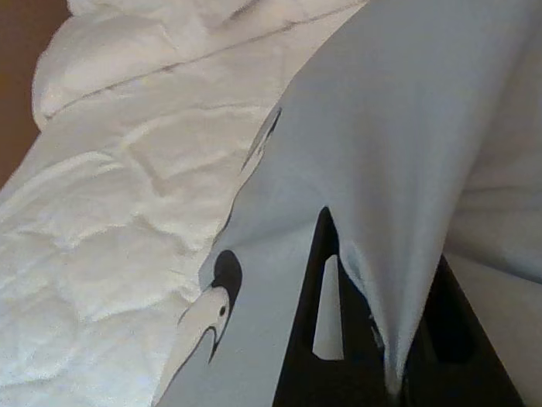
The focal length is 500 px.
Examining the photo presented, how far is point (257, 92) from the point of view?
38.26 inches

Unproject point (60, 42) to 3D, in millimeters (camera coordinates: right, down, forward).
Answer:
(-536, -412, 1379)

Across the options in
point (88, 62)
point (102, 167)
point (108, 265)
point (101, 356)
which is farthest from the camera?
point (88, 62)

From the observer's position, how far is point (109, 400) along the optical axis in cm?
68.1

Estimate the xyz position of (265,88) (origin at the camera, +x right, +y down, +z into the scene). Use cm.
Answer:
(-0.7, -21.5, 96.4)

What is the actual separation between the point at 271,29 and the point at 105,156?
1.419ft

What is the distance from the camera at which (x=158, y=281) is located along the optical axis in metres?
0.78

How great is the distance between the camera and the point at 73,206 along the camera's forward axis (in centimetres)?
102.9

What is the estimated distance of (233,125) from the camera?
943mm

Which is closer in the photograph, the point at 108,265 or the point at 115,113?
the point at 108,265

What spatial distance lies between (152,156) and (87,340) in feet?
1.23

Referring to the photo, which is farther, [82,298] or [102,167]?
[102,167]

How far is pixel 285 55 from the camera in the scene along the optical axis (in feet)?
3.29

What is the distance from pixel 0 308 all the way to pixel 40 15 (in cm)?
167.8

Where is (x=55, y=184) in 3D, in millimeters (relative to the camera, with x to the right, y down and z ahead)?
(-447, -38, 1109)

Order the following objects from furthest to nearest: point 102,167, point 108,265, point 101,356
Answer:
point 102,167 → point 108,265 → point 101,356

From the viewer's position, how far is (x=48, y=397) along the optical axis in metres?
0.74

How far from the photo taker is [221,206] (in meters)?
0.82

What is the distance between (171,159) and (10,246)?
37.2 cm

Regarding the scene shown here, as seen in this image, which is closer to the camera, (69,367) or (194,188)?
(69,367)

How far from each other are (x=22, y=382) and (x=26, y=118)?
1.57 m

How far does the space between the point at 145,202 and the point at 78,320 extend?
229 mm

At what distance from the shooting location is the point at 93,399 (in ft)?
2.29
